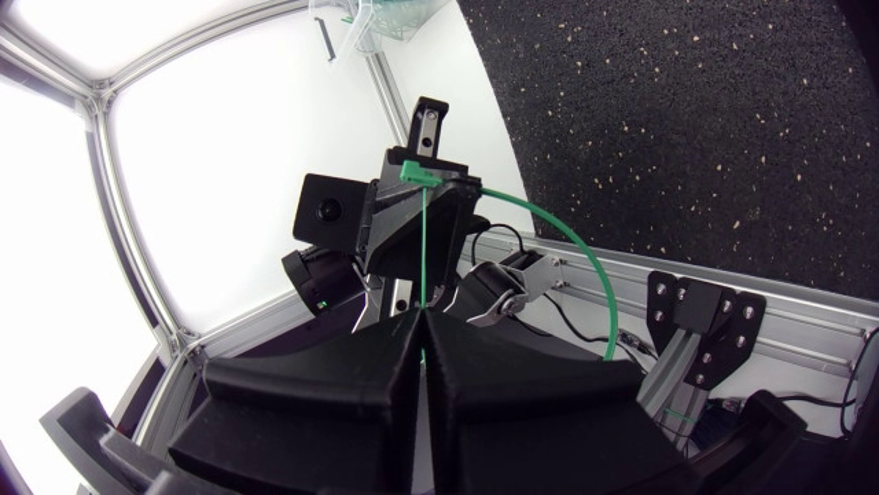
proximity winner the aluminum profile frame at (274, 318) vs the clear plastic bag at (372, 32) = The clear plastic bag.
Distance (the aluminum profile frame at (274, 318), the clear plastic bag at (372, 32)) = 65.2cm.
